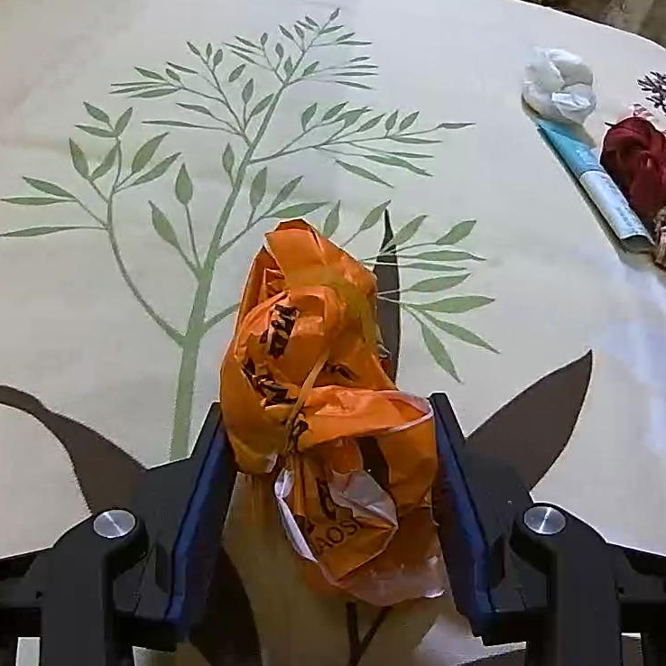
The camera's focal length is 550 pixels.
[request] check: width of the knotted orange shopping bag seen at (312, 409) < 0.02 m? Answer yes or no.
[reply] No.
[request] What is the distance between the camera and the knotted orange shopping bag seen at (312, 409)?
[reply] 9.6 cm.
